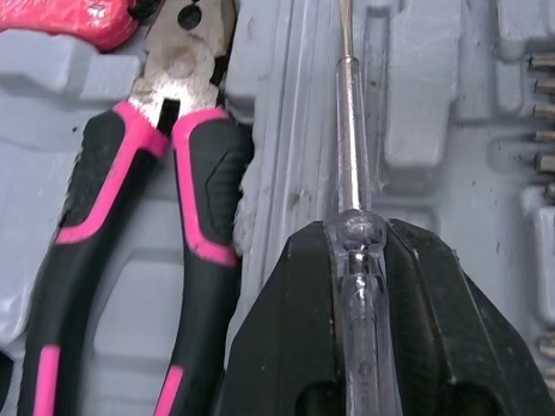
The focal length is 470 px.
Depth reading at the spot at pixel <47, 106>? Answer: ~15 cm
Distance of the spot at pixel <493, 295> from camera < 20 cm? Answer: yes
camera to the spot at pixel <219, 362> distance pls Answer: ~12 cm
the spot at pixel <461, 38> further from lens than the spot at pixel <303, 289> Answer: yes
